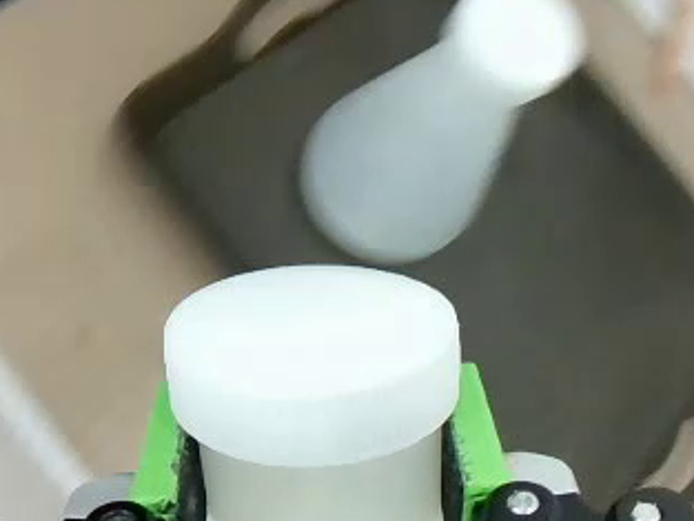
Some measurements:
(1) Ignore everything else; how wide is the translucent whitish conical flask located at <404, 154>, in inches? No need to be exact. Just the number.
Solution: 3
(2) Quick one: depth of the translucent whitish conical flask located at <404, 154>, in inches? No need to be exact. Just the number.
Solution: 15
